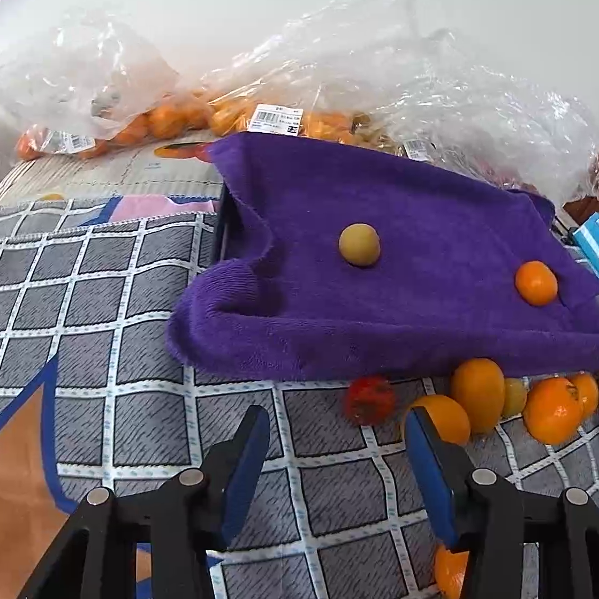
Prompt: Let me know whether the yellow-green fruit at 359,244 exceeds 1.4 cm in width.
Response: yes

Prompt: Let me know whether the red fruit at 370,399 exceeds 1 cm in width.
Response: yes

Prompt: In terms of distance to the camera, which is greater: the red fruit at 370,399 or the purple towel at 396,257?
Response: purple towel

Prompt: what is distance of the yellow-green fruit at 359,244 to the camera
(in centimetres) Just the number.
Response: 19.9

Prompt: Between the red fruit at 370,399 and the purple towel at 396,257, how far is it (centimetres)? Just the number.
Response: 12.2

